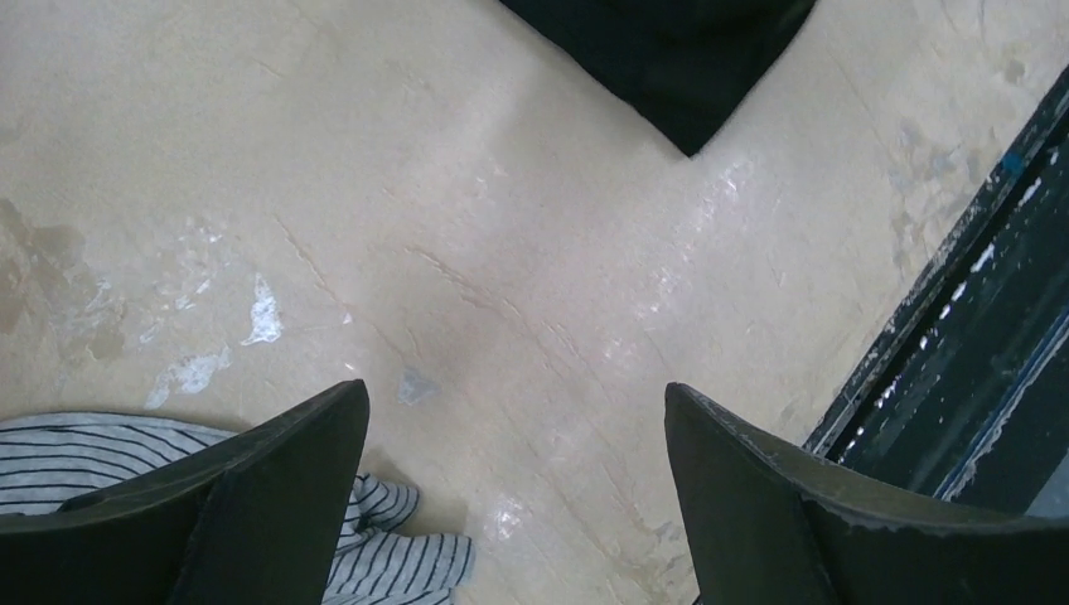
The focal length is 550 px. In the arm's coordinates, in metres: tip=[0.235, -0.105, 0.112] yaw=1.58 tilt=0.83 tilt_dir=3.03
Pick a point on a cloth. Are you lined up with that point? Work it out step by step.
Cloth: at (68, 453)
Where the gripper would land if it went straight down: (494, 354)
Error right in the picture ≈ -0.169 m
Error up in the picture ≈ -0.035 m
Picture right, in the arm's axes = (cos(yaw), sin(yaw)) = (cos(1.58), sin(1.58)) = (-0.009, 1.000)
Picture up, in the arm's axes = (-sin(yaw), cos(yaw)) = (-1.000, -0.009)
Move = error right × picture right + error up × picture up = -0.169 × (-0.009, 1.000) + (-0.035) × (-1.000, -0.009) = (0.037, -0.169) m
Target = tip + move = (0.235, -0.105) + (0.037, -0.169) = (0.272, -0.274) m
Distance to move = √(0.037² + (-0.169)²) = 0.173 m
Lined up (within 0.02 m)? 0.173 ≥ 0.02, so no
